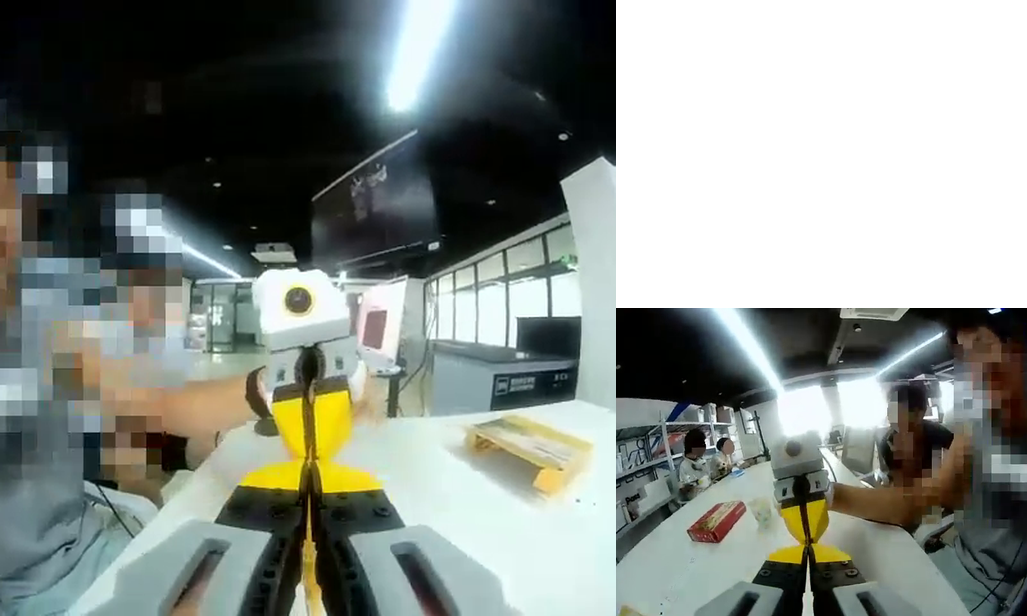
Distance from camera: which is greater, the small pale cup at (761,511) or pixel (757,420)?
pixel (757,420)
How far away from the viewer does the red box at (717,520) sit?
0.44 meters
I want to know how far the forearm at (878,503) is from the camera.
0.35 meters
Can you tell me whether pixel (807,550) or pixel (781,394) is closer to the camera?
pixel (807,550)
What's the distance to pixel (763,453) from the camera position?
2.22 meters
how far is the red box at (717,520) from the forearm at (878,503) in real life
0.51 meters
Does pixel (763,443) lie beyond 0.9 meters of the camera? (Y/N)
Y
